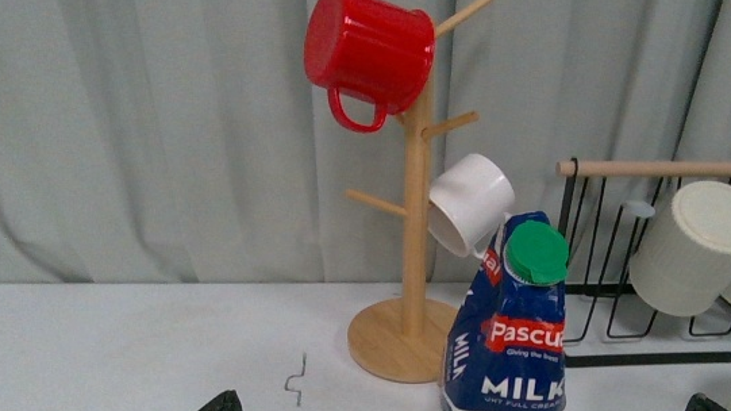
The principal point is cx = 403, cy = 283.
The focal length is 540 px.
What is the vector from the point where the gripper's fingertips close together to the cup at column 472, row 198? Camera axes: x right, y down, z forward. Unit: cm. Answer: 4.9, -9.4, 35.7
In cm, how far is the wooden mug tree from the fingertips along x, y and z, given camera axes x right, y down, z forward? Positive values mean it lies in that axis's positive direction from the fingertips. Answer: -1.6, 3.0, 42.1
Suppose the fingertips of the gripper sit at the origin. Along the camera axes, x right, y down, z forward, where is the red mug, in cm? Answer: -3.1, -17.4, 24.4
